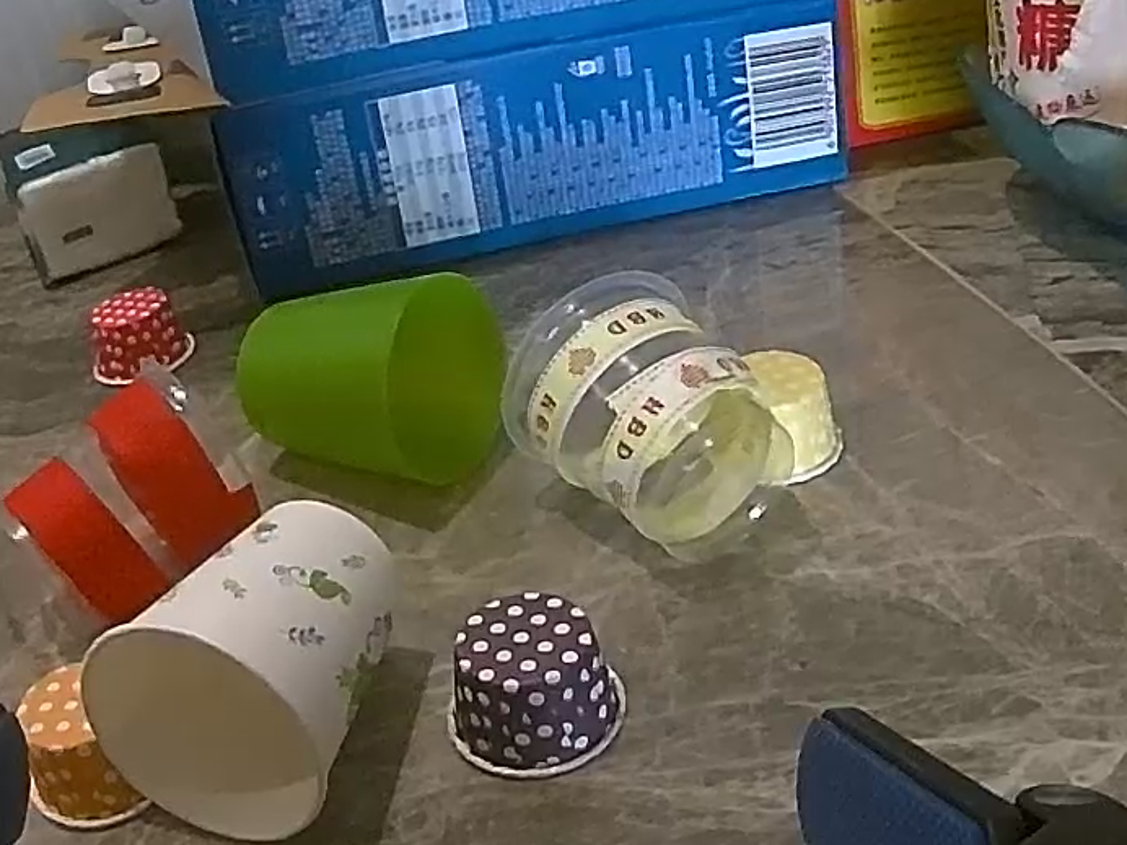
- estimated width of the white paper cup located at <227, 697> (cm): 6.0
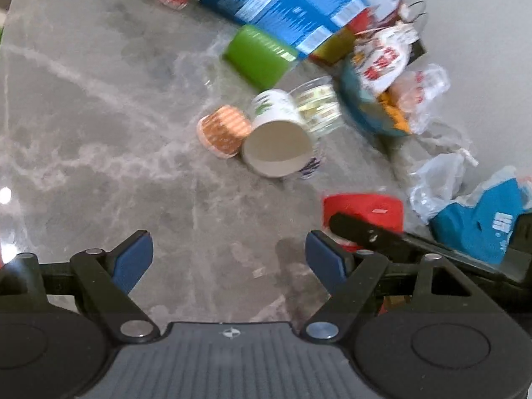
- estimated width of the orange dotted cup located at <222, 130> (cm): 4.7
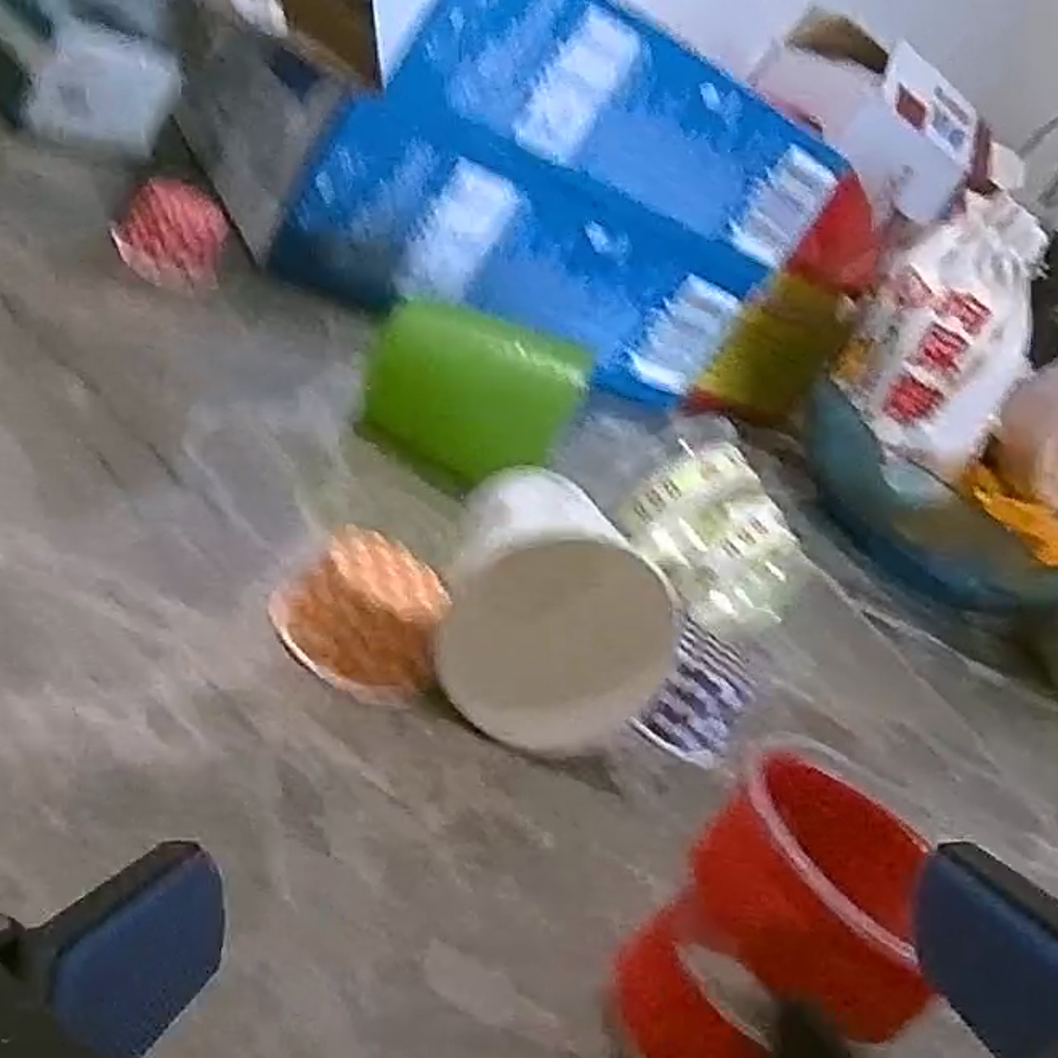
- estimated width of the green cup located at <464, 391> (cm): 8.1
